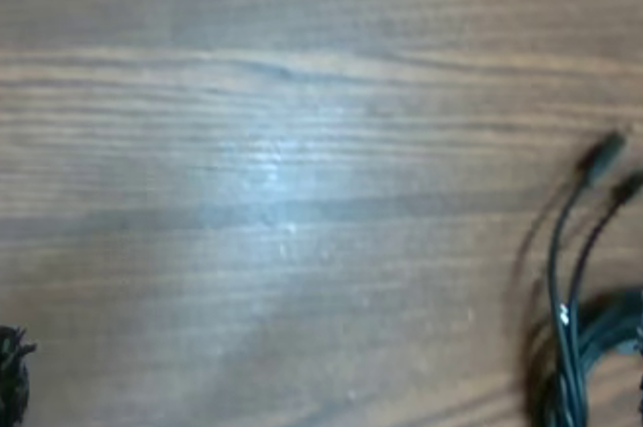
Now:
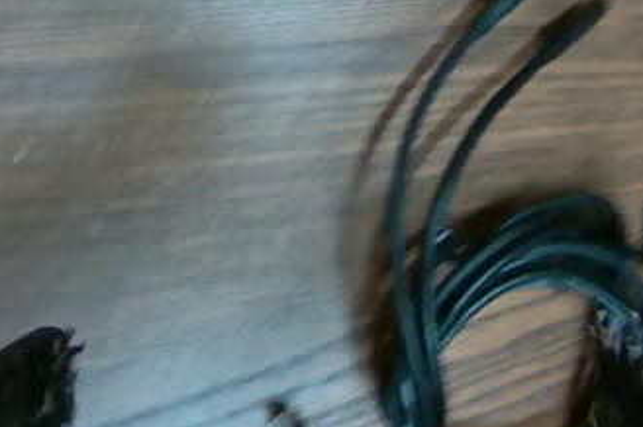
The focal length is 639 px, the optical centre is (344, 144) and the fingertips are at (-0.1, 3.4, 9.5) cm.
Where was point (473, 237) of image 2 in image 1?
[586, 318]
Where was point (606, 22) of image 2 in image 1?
out of view
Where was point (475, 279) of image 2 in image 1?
[590, 342]
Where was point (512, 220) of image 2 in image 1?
[614, 302]
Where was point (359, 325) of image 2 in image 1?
[518, 378]
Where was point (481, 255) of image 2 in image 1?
[593, 327]
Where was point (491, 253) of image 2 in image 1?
[599, 326]
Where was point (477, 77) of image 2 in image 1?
[579, 215]
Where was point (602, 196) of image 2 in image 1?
out of view
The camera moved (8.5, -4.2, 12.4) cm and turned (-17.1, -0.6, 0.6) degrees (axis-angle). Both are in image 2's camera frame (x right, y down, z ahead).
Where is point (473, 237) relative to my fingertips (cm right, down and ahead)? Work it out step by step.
Same point in image 1: (586, 318)
Lens distortion: small
Corrected for the turn = (586, 318) rotated by (17.1, 0.6, -0.6) degrees = (586, 121)
Disparity in y = 121 - 237 = -116 px
Pixels from centre = 121 - 144 = -23 px
Depth = (focal length * move down - pixels from centre * move ahead) / disparity = (639 * (-4.2) - (-23) * 12.4) / (-116) = (-2683.8 - (-285.2)) / (-116) = -2398.6 / (-116) = 20.7 cm
Right of the camera = (x - centre x) * depth / focal length = (473 - 344) * 20.7 / 639 = 4.2 cm
Down from the camera = (y - centre y) * depth / focal length = (237 - 144) * 20.7 / 639 = 3.0 cm
From the fingertips = (right, down, depth) - fingertips = (4.2, 3.0, 20.7) - (-0.1, 3.4, 9.5) = (4.3, -0.4, 11.2) cm
Between the fingers? no
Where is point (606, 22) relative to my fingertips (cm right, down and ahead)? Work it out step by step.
Same point in image 1: out of view, so can't triangulate
Depth by eye: about 21.7 cm
Right of the camera = (x - centre x) * depth / focal length = (606 - 344) * 21.7 / 639 = 8.9 cm
Down from the camera = (y - centre y) * depth / focal length = (22 - 144) * 21.7 / 639 = -4.1 cm
From the fingertips = (right, down, depth) - fingertips = (8.9, -4.1, 21.7) - (-0.1, 3.4, 9.5) = (9.0, -7.5, 12.2) cm
Between the fingers? no
